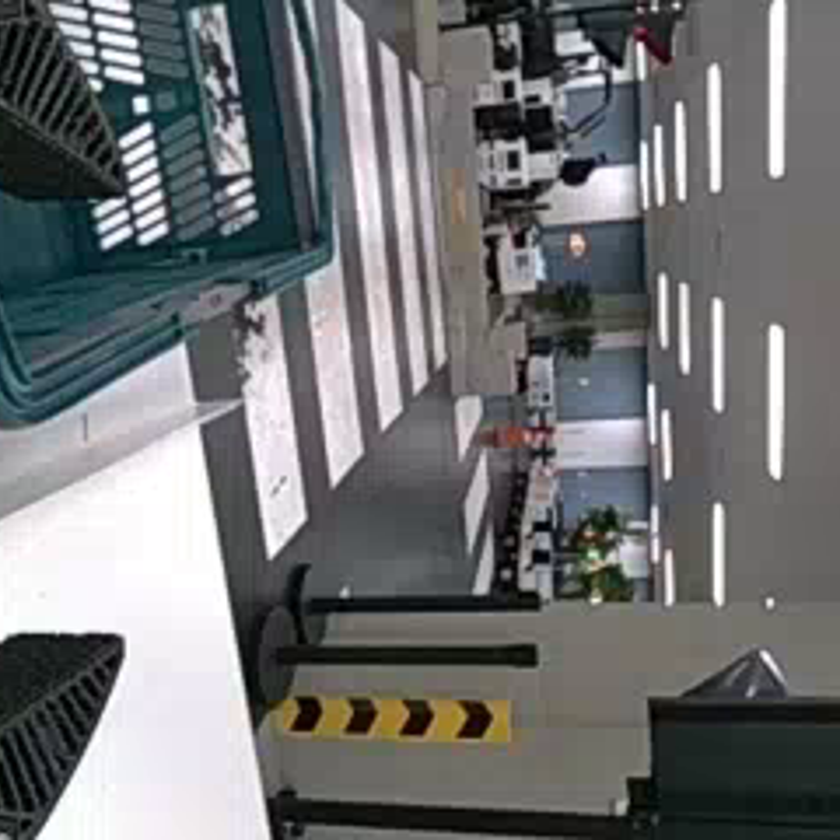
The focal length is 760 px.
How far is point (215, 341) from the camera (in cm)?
227.5
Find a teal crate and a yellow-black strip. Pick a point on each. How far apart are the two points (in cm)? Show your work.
Teal crate: at (183, 68), depth ≈ 41.8 cm
Yellow-black strip: at (344, 719), depth ≈ 247.2 cm
Gap across the image ≈ 118.6 cm
Depth gap = 247.2 - 41.8 = 205.4 cm
Straight-line distance = sqrt(gap across the image^2 + depth gap^2) = sqrt(118.6^2 + 205.4^2) = 237.2 cm
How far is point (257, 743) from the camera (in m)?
2.404
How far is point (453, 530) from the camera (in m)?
6.361
